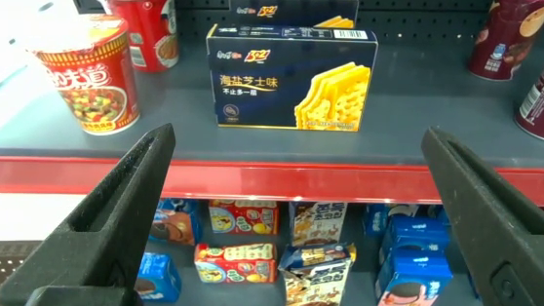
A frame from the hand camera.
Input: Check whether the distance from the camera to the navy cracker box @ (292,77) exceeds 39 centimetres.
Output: no
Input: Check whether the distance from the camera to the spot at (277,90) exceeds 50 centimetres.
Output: no
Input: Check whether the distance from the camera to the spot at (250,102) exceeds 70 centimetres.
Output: no
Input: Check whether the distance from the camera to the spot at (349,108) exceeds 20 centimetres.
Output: yes
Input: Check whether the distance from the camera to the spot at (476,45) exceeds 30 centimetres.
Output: yes
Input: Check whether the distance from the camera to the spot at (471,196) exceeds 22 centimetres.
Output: no
